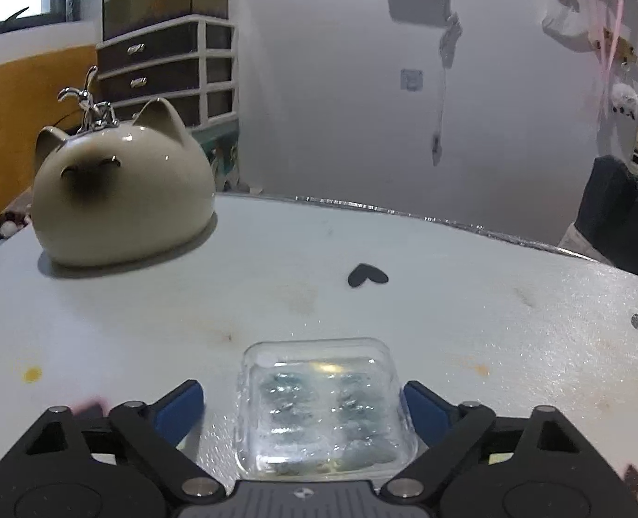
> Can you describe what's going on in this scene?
A black gripper with blue pads is positioned around a clear plastic container on a white table. A rounded, cream-coloured object with cat ears and a shiny silver ornament on top sits at the left. Behind the table are a drawer unit with dark drawers and a plain pale wall.
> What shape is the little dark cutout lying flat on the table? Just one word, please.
Heart
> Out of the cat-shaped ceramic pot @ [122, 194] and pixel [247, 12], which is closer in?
the cat-shaped ceramic pot @ [122, 194]
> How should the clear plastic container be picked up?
Gently, by its sides, without squeezing hard.
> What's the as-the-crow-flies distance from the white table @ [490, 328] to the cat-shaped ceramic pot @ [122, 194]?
approx. 26.2 centimeters
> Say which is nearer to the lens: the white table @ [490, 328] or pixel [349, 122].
the white table @ [490, 328]
